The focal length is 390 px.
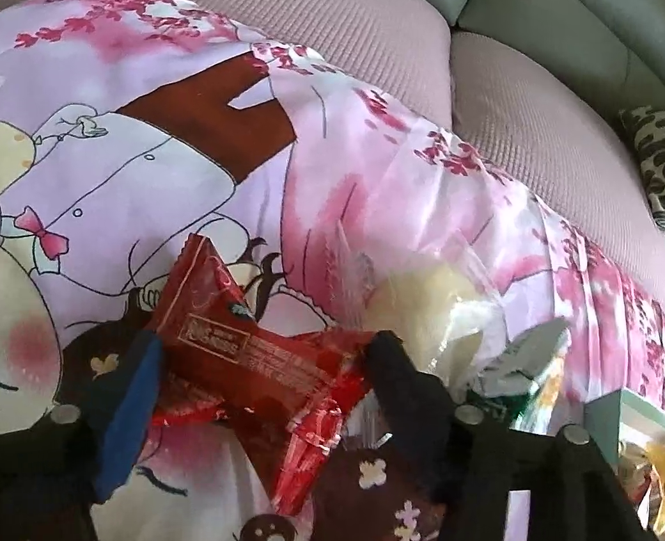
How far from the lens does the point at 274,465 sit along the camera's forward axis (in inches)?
3.82

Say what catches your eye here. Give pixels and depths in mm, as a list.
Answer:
- red snack packet (238,342): 106 mm
- cartoon cloth (8,155): 124 mm
- bun (425,309): 134 mm
- green packet (527,361): 133 mm

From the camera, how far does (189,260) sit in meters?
0.120

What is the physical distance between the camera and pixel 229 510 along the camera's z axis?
4.46 inches

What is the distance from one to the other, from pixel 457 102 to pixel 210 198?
399mm

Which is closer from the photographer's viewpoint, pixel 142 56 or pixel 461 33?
pixel 142 56

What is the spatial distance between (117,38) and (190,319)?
21.0 centimetres

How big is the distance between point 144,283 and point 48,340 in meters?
0.043

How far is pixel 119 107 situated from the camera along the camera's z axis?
0.542 feet

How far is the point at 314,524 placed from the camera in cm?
12.2

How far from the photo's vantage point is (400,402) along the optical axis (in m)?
0.089

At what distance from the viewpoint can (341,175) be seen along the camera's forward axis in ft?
0.673

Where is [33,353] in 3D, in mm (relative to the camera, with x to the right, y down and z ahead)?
(-101, 32, 105)

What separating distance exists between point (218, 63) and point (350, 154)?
0.105 m

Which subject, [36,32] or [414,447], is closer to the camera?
[414,447]

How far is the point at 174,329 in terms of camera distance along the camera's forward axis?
4.39 inches

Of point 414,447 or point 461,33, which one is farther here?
point 461,33

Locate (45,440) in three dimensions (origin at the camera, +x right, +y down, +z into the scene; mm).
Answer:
(-53, 35, 56)
